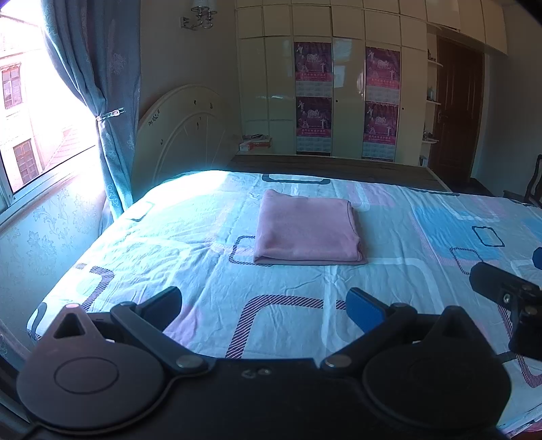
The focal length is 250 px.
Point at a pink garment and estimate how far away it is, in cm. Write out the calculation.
Location: (307, 230)
Edge pixels: (257, 226), (356, 228)
Apparent size = sqrt((356 - 257)^2 + (228 - 226)^2) = 99 px
Physical size ≈ 24.0 cm
Distance = focal length * physical size / apparent size = 250 * 24.0 / 99 = 60.6 cm
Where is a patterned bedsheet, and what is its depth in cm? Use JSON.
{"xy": [203, 244], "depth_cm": 60.6}
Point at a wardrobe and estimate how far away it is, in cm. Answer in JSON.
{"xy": [339, 95], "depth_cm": 233.2}
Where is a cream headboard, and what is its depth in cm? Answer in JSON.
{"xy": [183, 132], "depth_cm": 139.4}
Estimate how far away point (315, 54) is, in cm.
212.4
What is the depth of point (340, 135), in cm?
257.6
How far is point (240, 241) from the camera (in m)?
0.617
